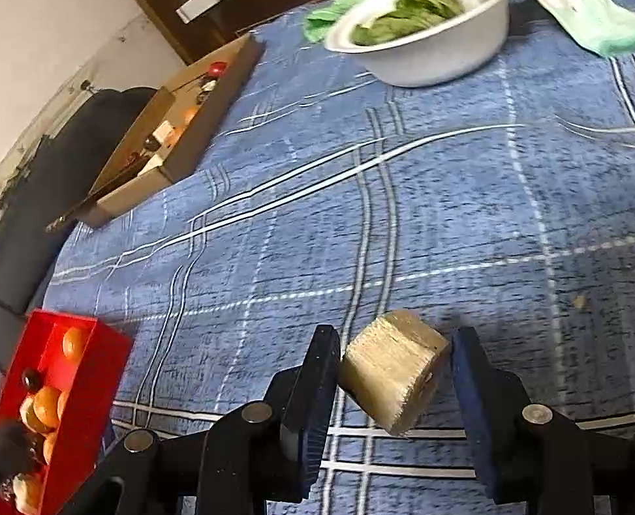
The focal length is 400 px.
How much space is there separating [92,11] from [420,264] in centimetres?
173.4

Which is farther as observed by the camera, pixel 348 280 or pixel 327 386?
pixel 348 280

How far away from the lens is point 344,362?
11.7 centimetres

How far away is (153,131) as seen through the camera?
0.595 metres

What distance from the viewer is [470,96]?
21.3cm

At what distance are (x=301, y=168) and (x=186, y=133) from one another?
0.206 meters

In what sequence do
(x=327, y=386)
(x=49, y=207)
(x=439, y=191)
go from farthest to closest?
(x=49, y=207)
(x=439, y=191)
(x=327, y=386)

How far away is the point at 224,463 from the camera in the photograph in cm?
6.9

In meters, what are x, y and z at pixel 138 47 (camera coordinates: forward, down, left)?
(1.385, -0.839, 0.788)

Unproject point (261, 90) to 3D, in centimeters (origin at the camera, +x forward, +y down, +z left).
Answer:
(43.8, -19.3, 7.1)

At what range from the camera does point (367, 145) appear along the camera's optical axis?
0.218 meters

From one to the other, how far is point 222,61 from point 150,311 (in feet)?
1.384

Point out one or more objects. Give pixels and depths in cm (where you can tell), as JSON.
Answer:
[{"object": "red tray", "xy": [101, 364], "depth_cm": 26.0}, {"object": "cardboard box", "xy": [183, 139], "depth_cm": 39.4}, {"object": "dark chair", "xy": [26, 233]}, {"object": "white-green towel", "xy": [600, 12], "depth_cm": 18.0}]

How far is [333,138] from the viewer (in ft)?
0.882

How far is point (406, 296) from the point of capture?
6.69 inches

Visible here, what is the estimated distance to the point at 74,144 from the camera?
1.138m

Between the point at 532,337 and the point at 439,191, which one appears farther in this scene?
the point at 439,191

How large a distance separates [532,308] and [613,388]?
4.5cm
